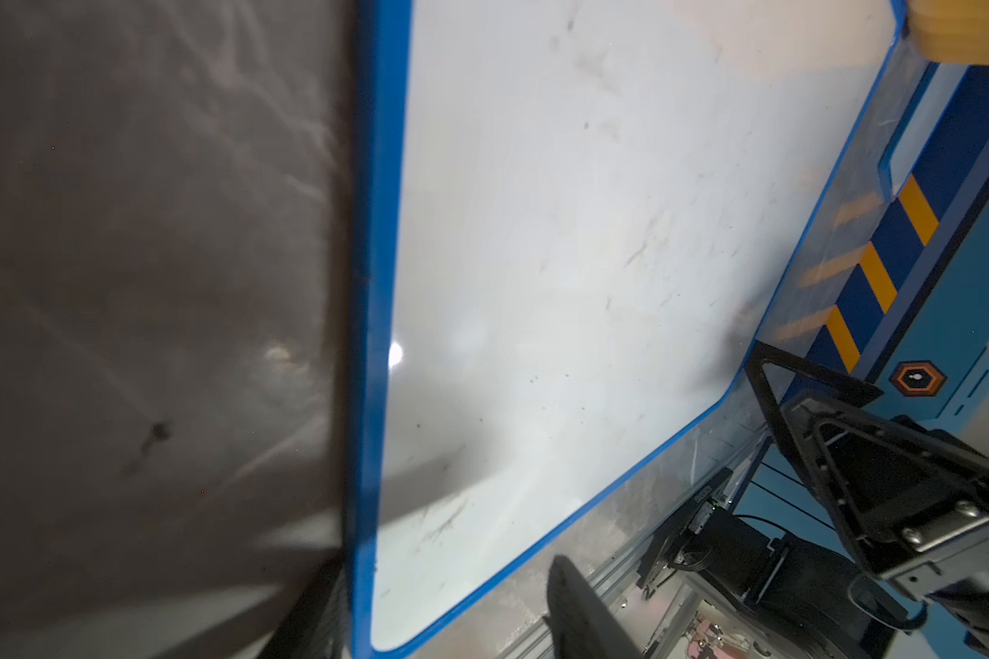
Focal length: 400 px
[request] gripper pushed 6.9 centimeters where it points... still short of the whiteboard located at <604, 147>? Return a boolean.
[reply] false
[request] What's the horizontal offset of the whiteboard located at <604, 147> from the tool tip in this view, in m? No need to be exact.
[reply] Looks like 0.03 meters to the right.
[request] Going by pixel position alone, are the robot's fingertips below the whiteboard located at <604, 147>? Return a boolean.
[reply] True.
